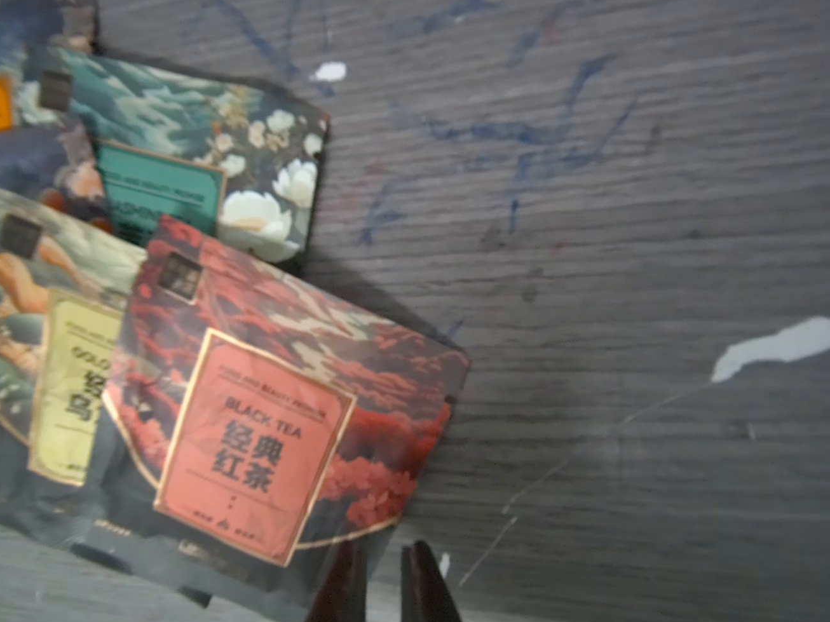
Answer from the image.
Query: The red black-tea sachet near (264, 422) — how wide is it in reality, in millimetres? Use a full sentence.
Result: The width of the red black-tea sachet near (264, 422) is 72 millimetres.
